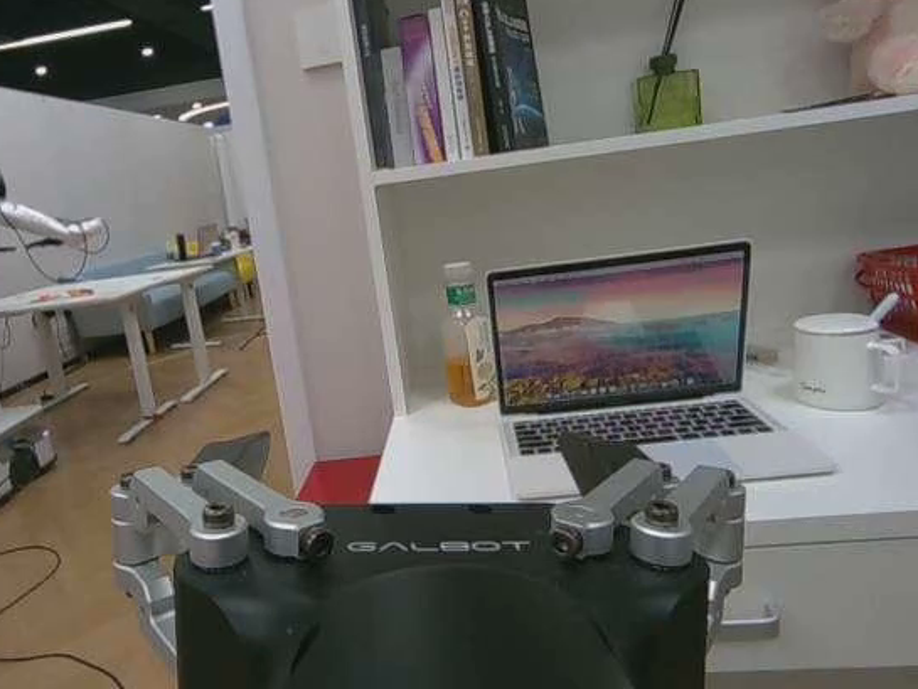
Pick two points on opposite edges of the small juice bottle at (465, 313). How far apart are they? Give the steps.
True size ≈ 19.5 cm
Edge pixels: (461, 264), (473, 405)
Size in pixels = √((473 − 461)² + (405 − 264)²) = 142 px
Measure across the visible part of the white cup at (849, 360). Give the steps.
True size ≈ 10.8 cm
Edge pixels: (849, 314), (849, 410)
Size in pixels = 410 − 314 = 96 px
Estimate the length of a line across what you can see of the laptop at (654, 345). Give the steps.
True size ≈ 22.2 cm
Edge pixels: (643, 255), (669, 464)
Size in pixels = √((669 − 643)² + (464 − 255)²) = 211 px
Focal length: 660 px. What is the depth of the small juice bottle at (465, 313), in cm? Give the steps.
Distance = focal length × true size ÷ size in pixels = 660 × 19.5 ÷ 142 = 90.6 cm
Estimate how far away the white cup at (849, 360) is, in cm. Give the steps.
Distance = focal length × true size ÷ size in pixels = 660 × 10.8 ÷ 96 = 74.3 cm
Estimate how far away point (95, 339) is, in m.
5.340
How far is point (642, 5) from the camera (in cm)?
100.1
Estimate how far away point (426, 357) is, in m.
1.132
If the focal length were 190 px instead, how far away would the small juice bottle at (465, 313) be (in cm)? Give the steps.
Distance = focal length × true size ÷ size in pixels = 190 × 19.5 ÷ 142 = 26.1 cm
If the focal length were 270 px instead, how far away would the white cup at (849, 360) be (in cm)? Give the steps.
Distance = focal length × true size ÷ size in pixels = 270 × 10.8 ÷ 96 = 30.4 cm
